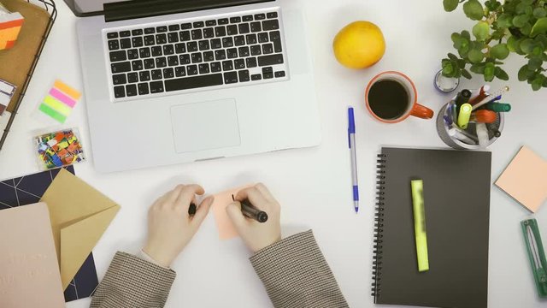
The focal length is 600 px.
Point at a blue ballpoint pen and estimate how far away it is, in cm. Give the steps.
Position in the image: (353, 157)
Opposite edges: (349, 107), (356, 212)
Size in the image = sqrt((356 - 349)^2 + (212 - 107)^2) = 105 px
Physical size ≈ 15.4 cm
Depth = focal length * physical size / size in the image = 600 * 15.4 / 105 = 88.0 cm
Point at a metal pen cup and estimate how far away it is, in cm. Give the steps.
Position in the image: (467, 131)
Opposite edges: (437, 130), (501, 131)
Size in the image = sqrt((501 - 437)^2 + (131 - 130)^2) = 64 px
Physical size ≈ 9.1 cm
Depth = focal length * physical size / size in the image = 600 * 9.1 / 64 = 85.3 cm
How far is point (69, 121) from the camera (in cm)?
87.4
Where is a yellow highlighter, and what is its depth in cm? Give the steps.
Position in the image: (420, 224)
Opposite edges: (416, 180), (423, 270)
Size in the image = sqrt((423 - 416)^2 + (270 - 180)^2) = 90 px
Physical size ≈ 13.3 cm
Depth = focal length * physical size / size in the image = 600 * 13.3 / 90 = 88.7 cm
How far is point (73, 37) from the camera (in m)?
0.88
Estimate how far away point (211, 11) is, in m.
0.87
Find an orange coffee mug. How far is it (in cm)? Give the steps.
Position in the image: (394, 98)
Opposite edges: (367, 86), (432, 116)
Size in the image = sqrt((432 - 367)^2 + (116 - 86)^2) = 72 px
Physical size ≈ 10.4 cm
Depth = focal length * physical size / size in the image = 600 * 10.4 / 72 = 86.7 cm
